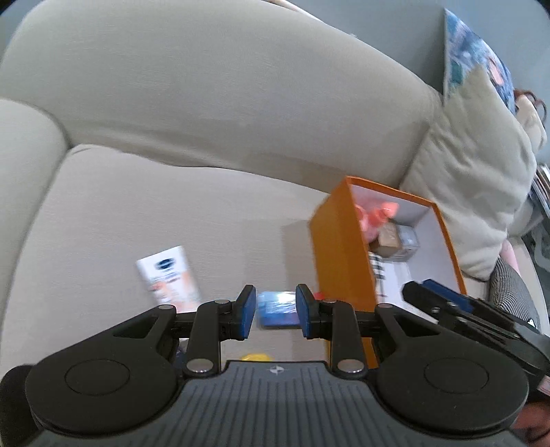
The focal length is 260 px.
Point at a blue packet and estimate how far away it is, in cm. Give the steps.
Position in the image: (276, 307)
Endpoints: (277, 291), (278, 328)
Apparent span = sqrt((278 - 277)**2 + (328 - 291)**2) = 37 px
Physical span ~ 4.8 cm
Depth = focal length * physical span / apparent span = 260 * 4.8 / 37 = 33.7 cm
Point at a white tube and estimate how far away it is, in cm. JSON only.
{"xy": [168, 278], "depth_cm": 27.7}
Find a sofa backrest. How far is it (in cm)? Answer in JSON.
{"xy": [223, 96], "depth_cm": 37.1}
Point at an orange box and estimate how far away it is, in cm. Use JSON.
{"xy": [338, 254], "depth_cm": 33.9}
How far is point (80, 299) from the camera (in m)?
0.238
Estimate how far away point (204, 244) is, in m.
0.342
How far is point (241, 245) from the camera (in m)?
0.362
